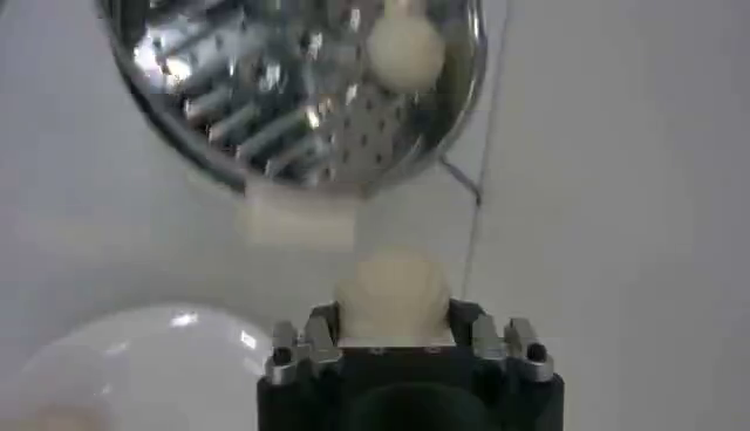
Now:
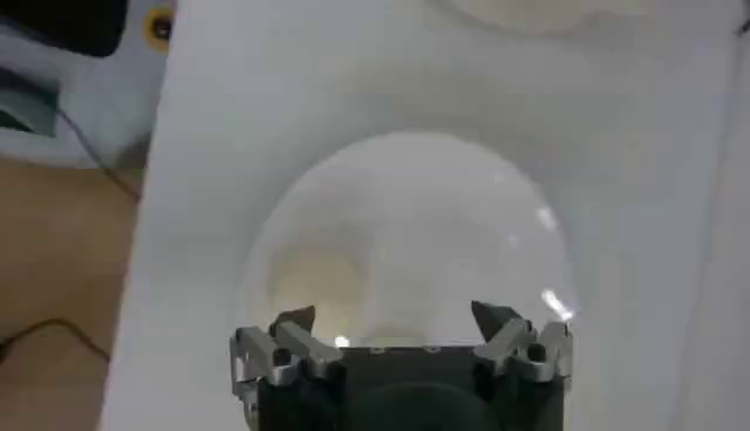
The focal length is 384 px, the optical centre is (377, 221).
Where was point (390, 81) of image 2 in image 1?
[153, 250]
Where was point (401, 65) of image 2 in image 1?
[164, 236]
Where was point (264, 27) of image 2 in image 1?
[25, 208]
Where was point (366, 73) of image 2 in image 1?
[128, 244]
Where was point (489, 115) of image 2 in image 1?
[248, 275]
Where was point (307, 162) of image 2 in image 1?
[59, 326]
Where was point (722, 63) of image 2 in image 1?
[462, 223]
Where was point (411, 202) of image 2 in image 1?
[161, 358]
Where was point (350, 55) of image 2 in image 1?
[114, 230]
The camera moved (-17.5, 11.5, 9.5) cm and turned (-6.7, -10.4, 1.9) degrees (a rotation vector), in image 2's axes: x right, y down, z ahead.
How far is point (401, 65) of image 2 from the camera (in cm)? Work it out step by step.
In image 1: (164, 236)
Lens distortion: small
Without the rotation = (164, 236) rotated by (6.7, 10.4, -1.9) degrees = (247, 197)
Shift in x = 247 − 401 = -154 px
Pixels from centre = 247 − 377 = -130 px
Depth = (focal length × move right − pixels from centre × move ahead) ÷ shift = (384 × (-17.5) − (-130) × 9.5) ÷ (-154) = (-6720 − (-1235)) ÷ (-154) = -5485 ÷ (-154) = 35.6 cm
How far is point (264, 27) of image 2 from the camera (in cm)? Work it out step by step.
In image 1: (25, 208)
Lens distortion: small
Without the rotation = (25, 208) rotated by (6.7, 10.4, -1.9) degrees = (133, 176)
Shift in y = 176 − 27 = 149 px
Pixels from centre = 176 − 221 = -45 px
Depth = (focal length × move down − pixels from centre × move ahead) ÷ shift = (384 × 11.5 − (-45) × 9.5) ÷ 149 = (4416 − (-427.5)) ÷ 149 = 4843.5 ÷ 149 = 32.5 cm
